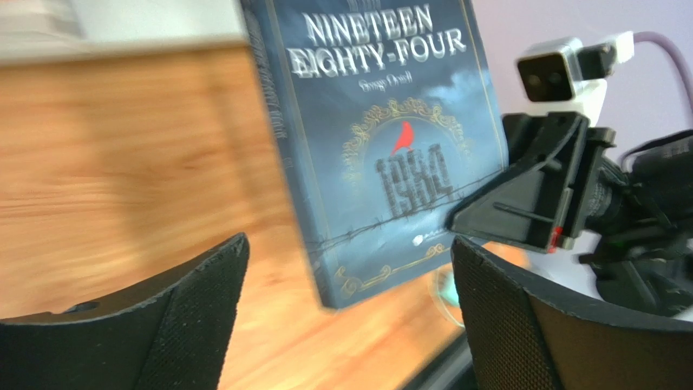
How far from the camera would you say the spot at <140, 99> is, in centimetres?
Approximately 37.5 cm.
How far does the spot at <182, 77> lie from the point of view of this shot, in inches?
Approximately 16.1 in.
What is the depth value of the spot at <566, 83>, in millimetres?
Approximately 254 mm.
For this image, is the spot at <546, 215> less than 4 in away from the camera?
No.
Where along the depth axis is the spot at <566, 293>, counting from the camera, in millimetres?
Approximately 88 mm.
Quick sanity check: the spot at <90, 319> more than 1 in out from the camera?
Yes.
